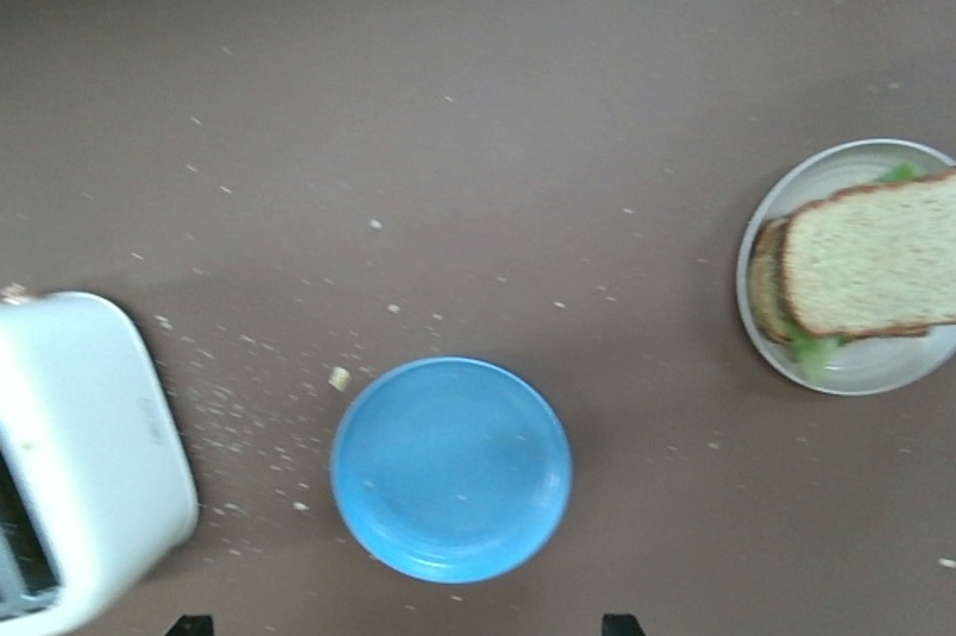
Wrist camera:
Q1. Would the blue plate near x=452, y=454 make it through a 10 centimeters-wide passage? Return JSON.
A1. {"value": false}

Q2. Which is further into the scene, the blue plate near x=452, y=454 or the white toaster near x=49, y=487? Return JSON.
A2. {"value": "blue plate"}

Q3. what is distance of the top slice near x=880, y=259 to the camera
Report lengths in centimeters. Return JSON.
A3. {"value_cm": 46.7}

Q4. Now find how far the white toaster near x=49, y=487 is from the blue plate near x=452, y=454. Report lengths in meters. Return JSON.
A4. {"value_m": 0.296}

